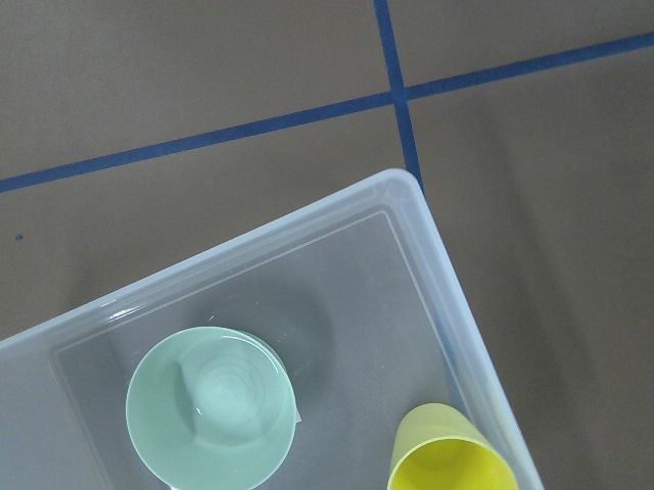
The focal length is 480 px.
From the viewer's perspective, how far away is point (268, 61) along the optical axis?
361mm

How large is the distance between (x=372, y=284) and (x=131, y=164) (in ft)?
0.689

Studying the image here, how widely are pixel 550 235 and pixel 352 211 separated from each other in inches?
5.78

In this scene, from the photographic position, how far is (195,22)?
365 millimetres

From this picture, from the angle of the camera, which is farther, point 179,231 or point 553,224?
point 179,231

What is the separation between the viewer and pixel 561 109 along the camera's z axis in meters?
0.346

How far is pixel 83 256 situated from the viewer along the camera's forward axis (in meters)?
0.378

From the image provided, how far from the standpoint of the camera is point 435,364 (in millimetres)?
358

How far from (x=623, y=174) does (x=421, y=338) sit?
0.621ft

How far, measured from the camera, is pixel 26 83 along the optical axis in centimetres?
37.7

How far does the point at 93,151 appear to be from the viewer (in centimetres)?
37.5

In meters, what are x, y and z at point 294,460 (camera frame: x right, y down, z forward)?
(-0.025, 0.166, 0.369)

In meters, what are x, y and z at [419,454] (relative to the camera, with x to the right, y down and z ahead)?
(0.067, 0.152, 0.348)

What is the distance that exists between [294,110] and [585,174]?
0.718 ft

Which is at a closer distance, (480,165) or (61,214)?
(480,165)

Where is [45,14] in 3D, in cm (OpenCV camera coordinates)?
(-22.3, -18.5, 37.4)

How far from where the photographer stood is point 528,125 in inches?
13.70

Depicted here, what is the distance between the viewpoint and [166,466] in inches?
13.33

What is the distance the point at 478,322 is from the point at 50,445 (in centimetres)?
35.5

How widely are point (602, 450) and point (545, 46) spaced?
0.989 ft

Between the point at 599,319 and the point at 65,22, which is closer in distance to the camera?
the point at 599,319
